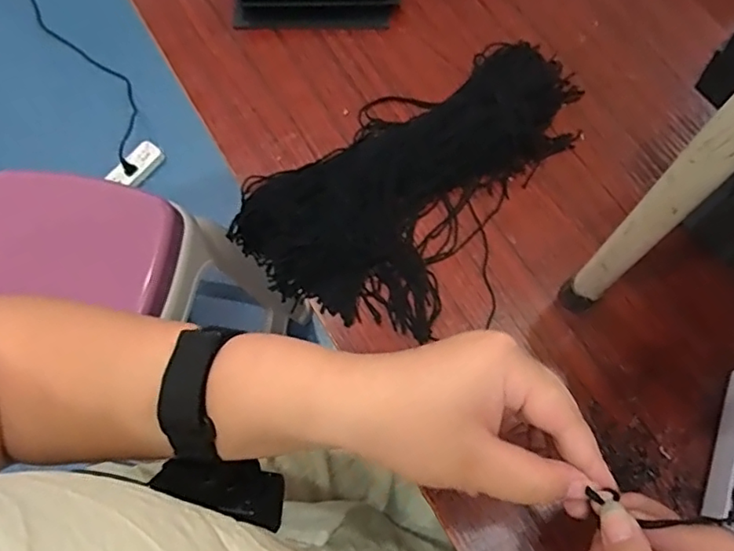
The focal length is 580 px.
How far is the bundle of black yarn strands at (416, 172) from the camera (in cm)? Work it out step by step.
Opposite edges: (269, 288), (578, 87)
True span: about 26.0 cm
Apparent span = sqrt((578 - 269)^2 + (288 - 87)^2) = 369 px
Depth = focal length * true span / apparent span = 580 * 26.0 / 369 = 40.9 cm
